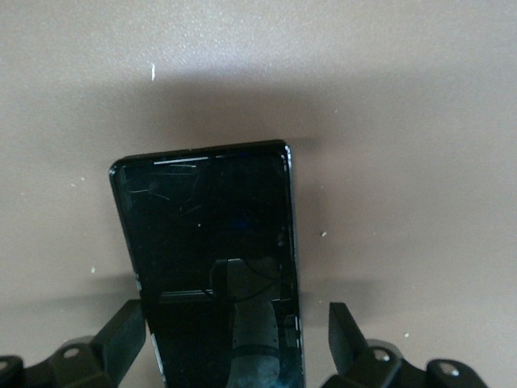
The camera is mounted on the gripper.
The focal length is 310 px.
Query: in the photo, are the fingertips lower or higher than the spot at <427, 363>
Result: The fingertips are higher in the photo.
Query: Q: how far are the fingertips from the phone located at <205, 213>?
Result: The phone located at <205, 213> is 66 millimetres away.
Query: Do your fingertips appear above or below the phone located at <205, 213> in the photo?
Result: The fingertips appear below the phone located at <205, 213> in the photo.
